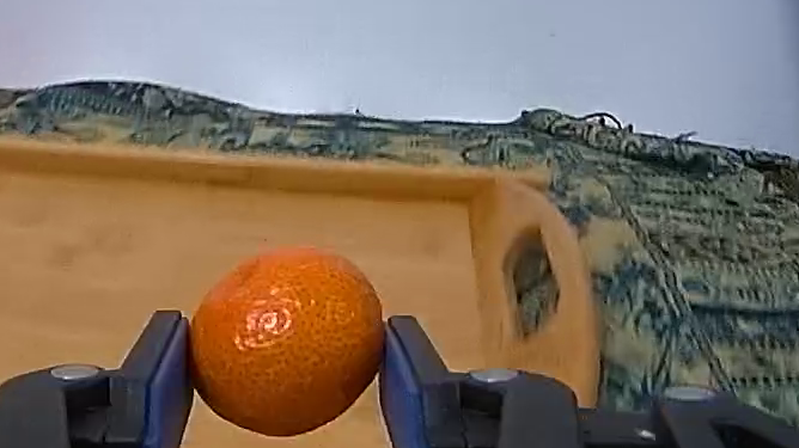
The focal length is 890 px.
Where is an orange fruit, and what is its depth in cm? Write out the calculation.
Position in the image: (286, 338)
Opposite edges: (286, 249), (286, 435)
Size in pixels = 435 - 249 = 186 px
Physical size ~ 3.0 cm
Depth = focal length * physical size / size in pixels = 890 * 3.0 / 186 = 14.4 cm
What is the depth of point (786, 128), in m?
0.748
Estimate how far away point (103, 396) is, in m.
0.103
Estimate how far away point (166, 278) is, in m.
0.378
